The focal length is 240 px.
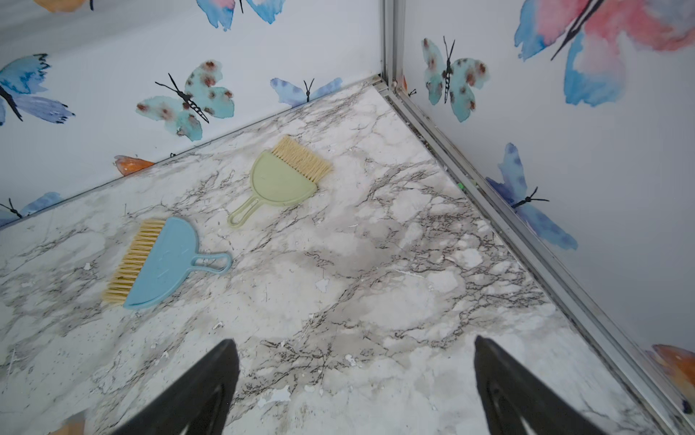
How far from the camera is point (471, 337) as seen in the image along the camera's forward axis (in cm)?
24.4

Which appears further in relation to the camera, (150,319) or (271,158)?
(271,158)

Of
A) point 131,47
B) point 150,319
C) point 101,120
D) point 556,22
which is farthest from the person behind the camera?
point 101,120

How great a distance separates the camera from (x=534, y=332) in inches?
9.43

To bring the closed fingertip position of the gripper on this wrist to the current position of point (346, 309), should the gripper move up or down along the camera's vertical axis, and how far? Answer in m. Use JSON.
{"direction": "down", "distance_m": 0.047}

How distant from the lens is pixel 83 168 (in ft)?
1.360

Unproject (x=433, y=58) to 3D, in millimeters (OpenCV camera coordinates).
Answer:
(134, -234, 388)

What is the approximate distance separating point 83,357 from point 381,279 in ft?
1.163

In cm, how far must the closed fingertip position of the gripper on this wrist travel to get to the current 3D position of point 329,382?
17.9

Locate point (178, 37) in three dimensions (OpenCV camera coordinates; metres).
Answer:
(-0.245, -0.238, 0.347)

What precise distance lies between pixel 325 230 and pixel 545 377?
0.263m

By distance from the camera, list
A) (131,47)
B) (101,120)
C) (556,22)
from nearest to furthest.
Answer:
(556,22)
(131,47)
(101,120)

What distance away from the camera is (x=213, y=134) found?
1.502 feet

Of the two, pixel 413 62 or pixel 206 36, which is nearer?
pixel 206 36

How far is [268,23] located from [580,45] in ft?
1.281

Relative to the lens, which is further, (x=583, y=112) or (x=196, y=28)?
(x=196, y=28)

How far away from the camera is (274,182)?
0.369 m

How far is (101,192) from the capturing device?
0.412 m

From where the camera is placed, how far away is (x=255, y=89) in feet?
1.421

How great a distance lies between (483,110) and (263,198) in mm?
332

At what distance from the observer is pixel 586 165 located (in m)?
0.242

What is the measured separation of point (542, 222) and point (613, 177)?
9.4cm

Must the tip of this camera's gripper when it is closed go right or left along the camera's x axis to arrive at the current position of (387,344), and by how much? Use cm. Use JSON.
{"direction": "right", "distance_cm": 3.8}

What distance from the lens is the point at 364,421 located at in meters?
0.222

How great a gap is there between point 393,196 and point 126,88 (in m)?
0.424

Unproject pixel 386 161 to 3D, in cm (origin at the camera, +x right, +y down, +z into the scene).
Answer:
(5.7, -7.6, 36.8)

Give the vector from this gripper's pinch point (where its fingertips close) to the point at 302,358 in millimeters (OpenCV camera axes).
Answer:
(-49, 87, 158)
